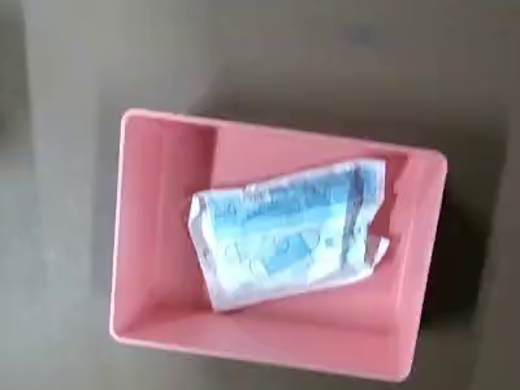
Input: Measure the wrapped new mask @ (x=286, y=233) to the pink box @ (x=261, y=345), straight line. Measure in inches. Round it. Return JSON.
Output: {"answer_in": 5}
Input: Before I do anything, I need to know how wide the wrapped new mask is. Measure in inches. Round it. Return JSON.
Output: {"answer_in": 5}
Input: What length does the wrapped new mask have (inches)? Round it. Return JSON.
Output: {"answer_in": 8}
